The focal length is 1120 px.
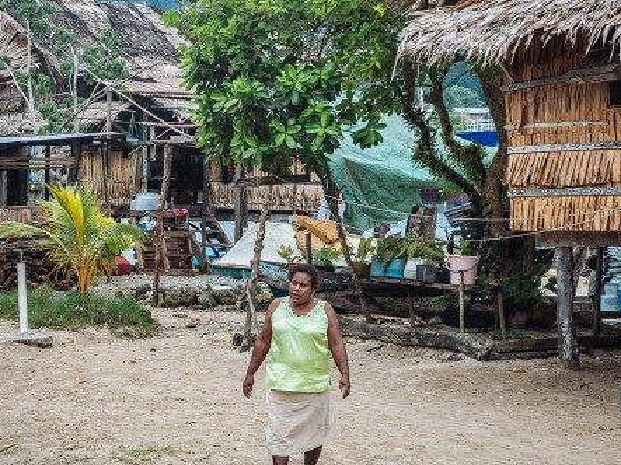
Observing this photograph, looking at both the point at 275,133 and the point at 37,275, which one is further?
the point at 37,275

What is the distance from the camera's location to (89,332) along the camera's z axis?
51.5 ft

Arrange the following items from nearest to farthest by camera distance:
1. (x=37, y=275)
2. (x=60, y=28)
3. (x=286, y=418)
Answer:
(x=286, y=418), (x=37, y=275), (x=60, y=28)

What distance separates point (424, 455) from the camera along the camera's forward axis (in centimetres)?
857

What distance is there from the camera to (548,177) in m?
12.1

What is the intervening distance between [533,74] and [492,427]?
434 cm

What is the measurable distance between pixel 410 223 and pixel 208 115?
7.50 meters

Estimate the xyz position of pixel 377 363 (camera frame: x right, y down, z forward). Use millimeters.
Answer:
(847, 1651, 14111)

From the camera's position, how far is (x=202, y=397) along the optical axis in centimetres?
1139

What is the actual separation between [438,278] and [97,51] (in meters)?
17.2

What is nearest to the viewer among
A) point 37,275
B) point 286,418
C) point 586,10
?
point 286,418

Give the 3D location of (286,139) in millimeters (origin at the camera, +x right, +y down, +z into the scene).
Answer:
(-321, -1255, 14999)

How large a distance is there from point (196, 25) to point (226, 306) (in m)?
5.86

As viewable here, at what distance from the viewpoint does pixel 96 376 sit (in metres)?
12.6

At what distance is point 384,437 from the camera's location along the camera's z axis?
30.7 feet

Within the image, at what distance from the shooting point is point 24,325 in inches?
587

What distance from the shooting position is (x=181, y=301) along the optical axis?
19993 mm

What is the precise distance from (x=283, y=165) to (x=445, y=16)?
4.33 meters

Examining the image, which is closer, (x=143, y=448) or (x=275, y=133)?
(x=143, y=448)

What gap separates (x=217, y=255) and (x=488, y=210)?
10481mm

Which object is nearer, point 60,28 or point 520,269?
point 520,269

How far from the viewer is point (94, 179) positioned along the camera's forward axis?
1081 inches

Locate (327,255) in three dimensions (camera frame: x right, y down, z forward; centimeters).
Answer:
(27, 37, 1803)
